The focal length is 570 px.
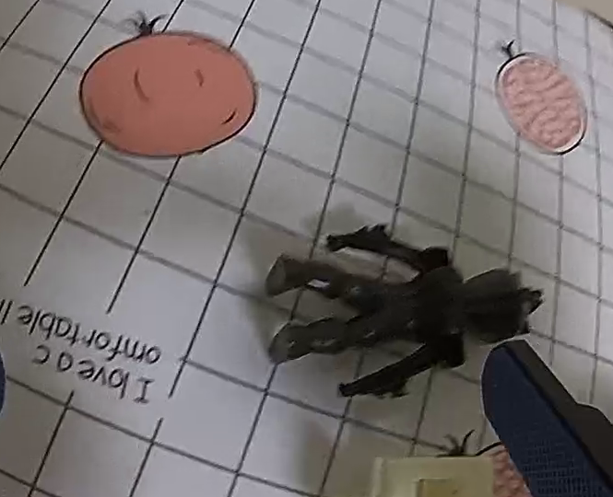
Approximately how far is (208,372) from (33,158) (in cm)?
9.8

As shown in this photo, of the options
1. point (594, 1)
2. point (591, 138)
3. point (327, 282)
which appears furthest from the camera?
point (594, 1)

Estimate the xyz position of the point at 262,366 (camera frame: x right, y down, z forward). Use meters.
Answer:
(-0.014, 0.040, 0.188)

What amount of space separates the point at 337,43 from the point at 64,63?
0.123m

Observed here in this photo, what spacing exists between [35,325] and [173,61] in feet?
0.391

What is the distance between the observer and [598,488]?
7.2 centimetres

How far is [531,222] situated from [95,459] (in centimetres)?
20.7

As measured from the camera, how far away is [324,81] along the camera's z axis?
0.239m

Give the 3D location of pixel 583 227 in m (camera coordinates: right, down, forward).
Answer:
(0.141, -0.007, 0.262)

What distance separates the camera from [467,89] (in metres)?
0.267

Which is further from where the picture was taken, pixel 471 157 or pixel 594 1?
pixel 594 1

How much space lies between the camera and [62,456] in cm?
15.6

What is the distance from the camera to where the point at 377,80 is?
0.249 m

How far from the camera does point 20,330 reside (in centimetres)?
16.4

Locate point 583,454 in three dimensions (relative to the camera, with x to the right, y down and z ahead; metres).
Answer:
(0.044, 0.033, 0.077)

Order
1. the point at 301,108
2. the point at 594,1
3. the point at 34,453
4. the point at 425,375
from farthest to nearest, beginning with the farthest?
the point at 594,1, the point at 301,108, the point at 425,375, the point at 34,453

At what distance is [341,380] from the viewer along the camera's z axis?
0.640 ft

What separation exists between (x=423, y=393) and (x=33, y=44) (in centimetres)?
20.5

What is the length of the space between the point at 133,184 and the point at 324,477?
122 mm

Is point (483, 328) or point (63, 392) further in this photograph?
point (483, 328)

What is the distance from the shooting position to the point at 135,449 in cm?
16.5

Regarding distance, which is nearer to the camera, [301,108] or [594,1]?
[301,108]

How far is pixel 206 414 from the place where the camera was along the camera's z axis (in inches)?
6.94
